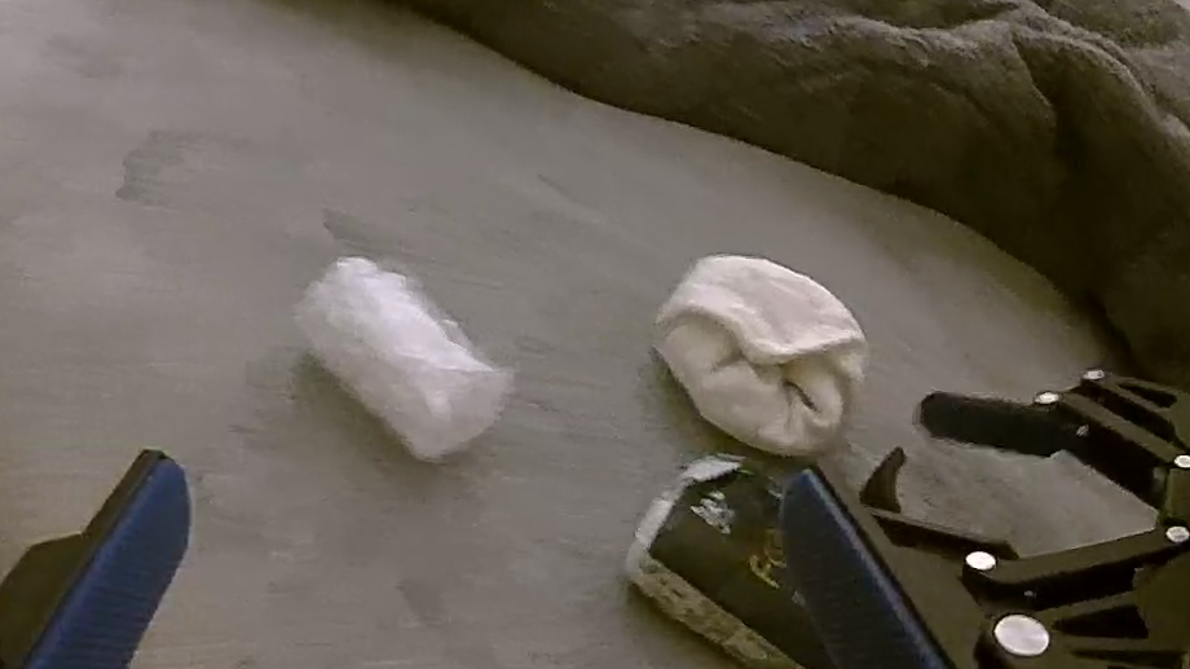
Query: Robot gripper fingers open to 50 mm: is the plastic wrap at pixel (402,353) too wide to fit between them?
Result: no
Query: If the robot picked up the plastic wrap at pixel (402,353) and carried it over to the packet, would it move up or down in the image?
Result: down
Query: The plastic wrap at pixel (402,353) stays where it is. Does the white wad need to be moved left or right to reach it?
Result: left
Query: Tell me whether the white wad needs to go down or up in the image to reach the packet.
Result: down
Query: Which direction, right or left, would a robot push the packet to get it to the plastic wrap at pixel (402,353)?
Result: left
